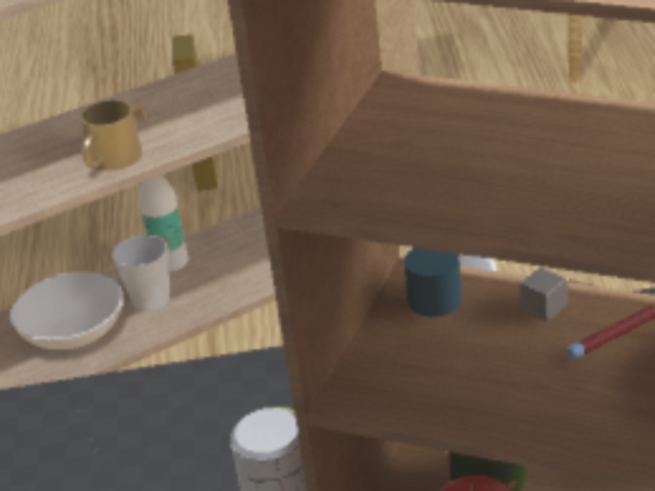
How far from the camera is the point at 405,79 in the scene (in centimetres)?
100.2

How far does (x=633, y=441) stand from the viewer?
91.8cm

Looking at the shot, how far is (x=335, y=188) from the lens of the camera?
0.90 metres

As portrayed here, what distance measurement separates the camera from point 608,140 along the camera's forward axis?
91.1 cm
